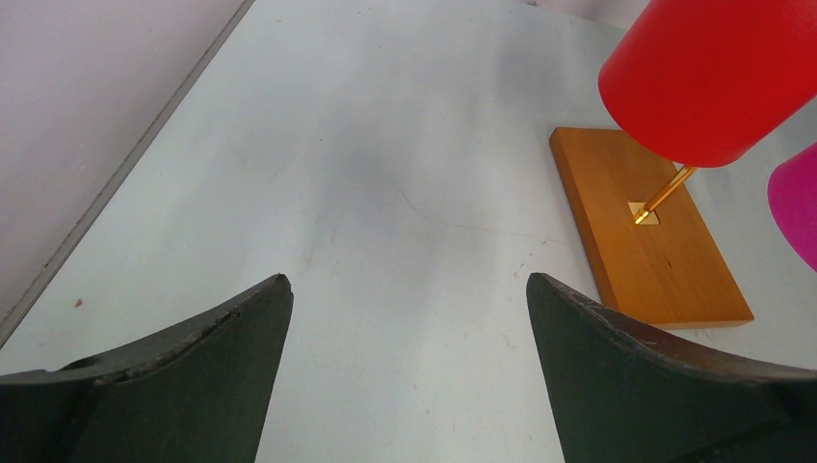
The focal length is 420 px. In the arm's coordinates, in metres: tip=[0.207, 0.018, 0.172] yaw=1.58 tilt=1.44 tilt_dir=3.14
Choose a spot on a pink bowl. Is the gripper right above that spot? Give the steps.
Pink bowl: at (792, 182)
Spot straight below the gripper: (378, 383)
Gap right in the image ≈ 0.170 m
Gap up in the image ≈ 0.050 m
Image right, in the arm's axes = (cos(yaw), sin(yaw)) = (cos(1.58), sin(1.58)) = (-0.009, 1.000)
Image up, in the arm's axes = (-sin(yaw), cos(yaw)) = (-1.000, -0.009)
Move = gap right × image right + gap up × image up = 0.170 × (-0.009, 1.000) + 0.050 × (-1.000, -0.009) = (-0.052, 0.170) m
Goal = tip + move = (0.207, 0.018) + (-0.052, 0.170) = (0.155, 0.188) m
Distance to move = √((-0.052)² + 0.170²) = 0.178 m
Lined up (within 0.02 m)? 0.178 ≥ 0.02, so no
